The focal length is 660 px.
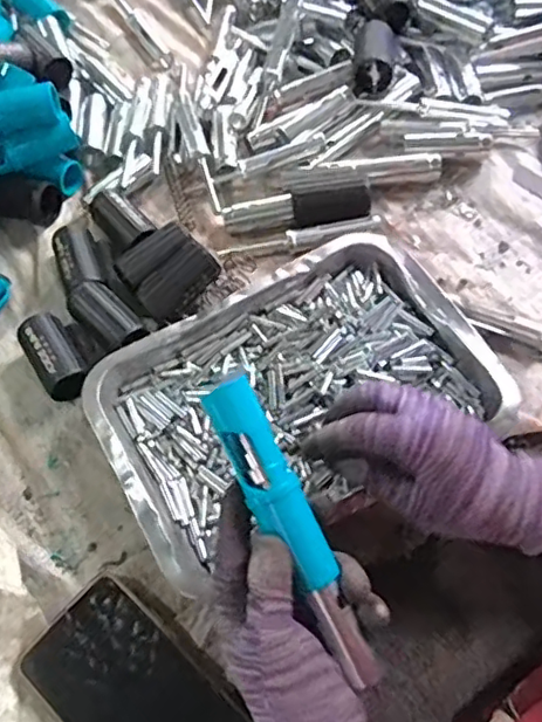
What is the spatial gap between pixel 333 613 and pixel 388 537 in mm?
75

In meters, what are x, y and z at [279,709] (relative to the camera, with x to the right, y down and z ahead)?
(0.004, 0.169, 0.319)

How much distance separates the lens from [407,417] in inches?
14.42

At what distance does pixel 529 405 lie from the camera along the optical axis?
1.510 ft

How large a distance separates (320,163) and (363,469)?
11.19 inches

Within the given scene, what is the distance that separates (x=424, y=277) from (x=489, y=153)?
16.4 centimetres

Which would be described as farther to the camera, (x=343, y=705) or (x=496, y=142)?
(x=496, y=142)

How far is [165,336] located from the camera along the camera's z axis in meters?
0.463

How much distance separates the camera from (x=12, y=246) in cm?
55.0

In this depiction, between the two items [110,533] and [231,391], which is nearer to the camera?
[231,391]

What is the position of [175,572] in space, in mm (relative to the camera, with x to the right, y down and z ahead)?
(-57, 125, 385)

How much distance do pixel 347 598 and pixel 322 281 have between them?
0.751 ft

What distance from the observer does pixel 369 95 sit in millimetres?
566

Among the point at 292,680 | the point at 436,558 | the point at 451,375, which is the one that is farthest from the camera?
the point at 451,375

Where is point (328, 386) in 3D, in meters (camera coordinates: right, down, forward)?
(0.040, 0.018, 0.460)

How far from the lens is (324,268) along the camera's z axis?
1.609 ft

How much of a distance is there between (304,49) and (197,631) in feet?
1.663

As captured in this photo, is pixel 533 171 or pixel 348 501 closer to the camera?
pixel 348 501

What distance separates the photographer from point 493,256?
0.520 m

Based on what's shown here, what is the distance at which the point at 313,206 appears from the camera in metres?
0.524

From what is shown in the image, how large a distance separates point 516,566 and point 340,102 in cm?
39.0

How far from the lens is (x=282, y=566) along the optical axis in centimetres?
34.2

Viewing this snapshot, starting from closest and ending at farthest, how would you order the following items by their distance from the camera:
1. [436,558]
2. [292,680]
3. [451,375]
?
[292,680] < [436,558] < [451,375]
